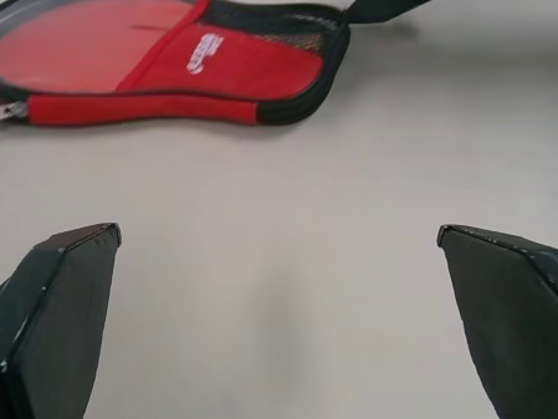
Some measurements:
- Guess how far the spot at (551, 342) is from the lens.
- Roughly 7.2cm
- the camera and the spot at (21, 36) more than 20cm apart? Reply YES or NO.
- YES
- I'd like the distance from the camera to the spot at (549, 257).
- Roughly 7.8cm
